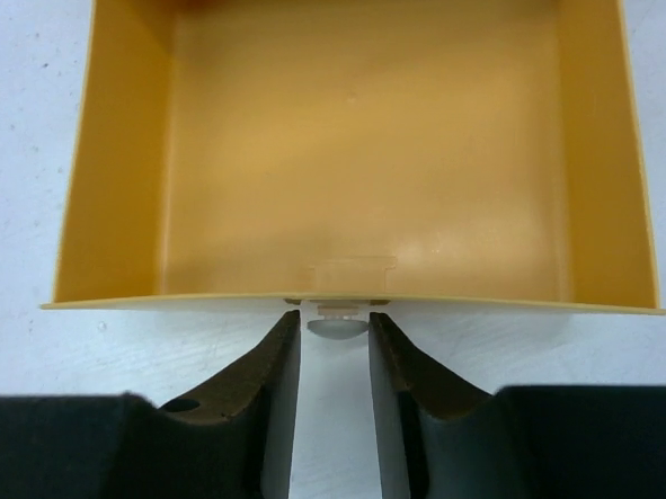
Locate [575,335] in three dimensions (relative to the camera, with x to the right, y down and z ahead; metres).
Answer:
(0.096, 0.034, 0.172)

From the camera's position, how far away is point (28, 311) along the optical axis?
0.22 metres

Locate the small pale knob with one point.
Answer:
(336,329)

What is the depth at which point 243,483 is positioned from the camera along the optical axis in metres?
0.06

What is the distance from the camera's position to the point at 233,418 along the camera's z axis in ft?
0.21

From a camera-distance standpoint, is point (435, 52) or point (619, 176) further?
point (435, 52)

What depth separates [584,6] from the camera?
0.576ft

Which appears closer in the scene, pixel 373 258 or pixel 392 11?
pixel 373 258

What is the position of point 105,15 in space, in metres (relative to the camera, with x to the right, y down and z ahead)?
(-0.091, -0.094, 0.178)

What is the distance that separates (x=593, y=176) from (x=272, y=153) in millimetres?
136

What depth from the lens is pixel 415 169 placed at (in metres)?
0.20

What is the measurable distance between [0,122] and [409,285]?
0.782ft

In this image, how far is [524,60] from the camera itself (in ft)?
0.65

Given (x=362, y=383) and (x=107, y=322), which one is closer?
(x=362, y=383)

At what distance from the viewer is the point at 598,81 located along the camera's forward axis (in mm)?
164

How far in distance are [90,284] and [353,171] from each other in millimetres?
117

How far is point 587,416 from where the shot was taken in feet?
0.11

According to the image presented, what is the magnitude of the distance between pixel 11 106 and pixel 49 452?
0.922 feet
